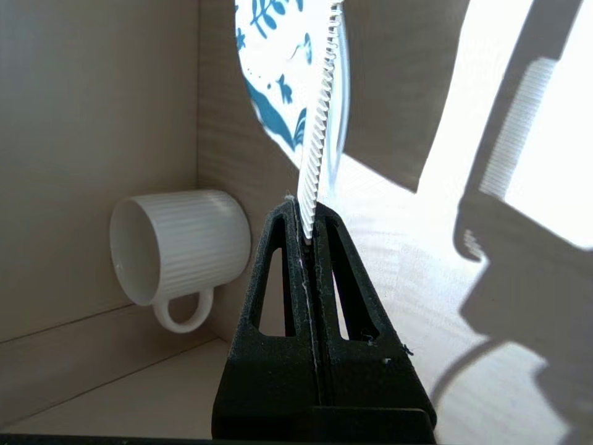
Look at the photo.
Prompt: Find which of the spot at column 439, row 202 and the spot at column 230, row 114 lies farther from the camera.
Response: spot at column 230, row 114

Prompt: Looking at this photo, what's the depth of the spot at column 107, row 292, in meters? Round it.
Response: 0.36

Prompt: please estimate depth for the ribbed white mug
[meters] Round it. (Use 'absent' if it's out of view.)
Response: 0.31

